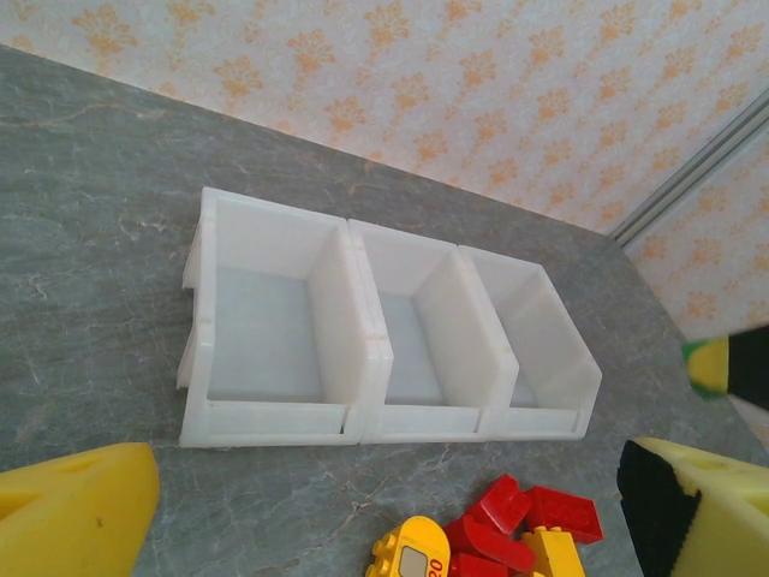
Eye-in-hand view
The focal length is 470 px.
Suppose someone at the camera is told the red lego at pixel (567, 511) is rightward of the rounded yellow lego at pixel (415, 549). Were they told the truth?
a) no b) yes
b

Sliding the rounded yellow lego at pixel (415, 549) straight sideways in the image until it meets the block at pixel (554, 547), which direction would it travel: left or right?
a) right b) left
a

